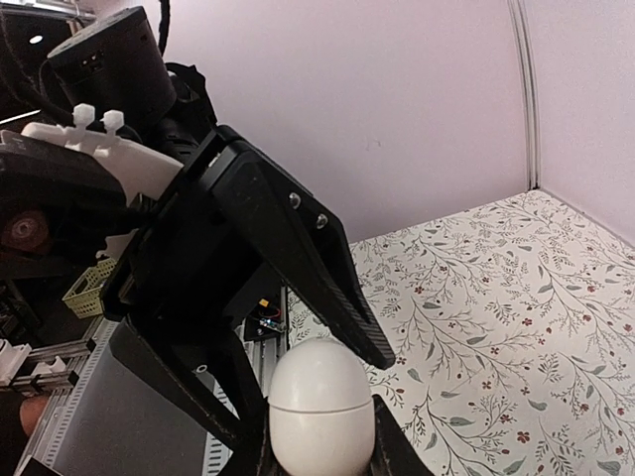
The distance of the surface at (364, 323) from the charging case located at (320, 396) is about 4.2 centimetres.
From the camera's viewpoint, the farther of the surface at (112, 154) and the charging case located at (320, 396) is the surface at (112, 154).
The depth of the surface at (50, 233) is 7.2 centimetres.
The range from the camera to the surface at (491, 410) is 35.0 centimetres.
Of the surface at (516, 239) and the surface at (103, 270), the shallower in depth is the surface at (516, 239).
The distance from the surface at (112, 154) to the surface at (516, 239) is 72.6 centimetres.
Seen from the camera, the surface at (364, 323) lies at a depth of 10.1 centimetres.
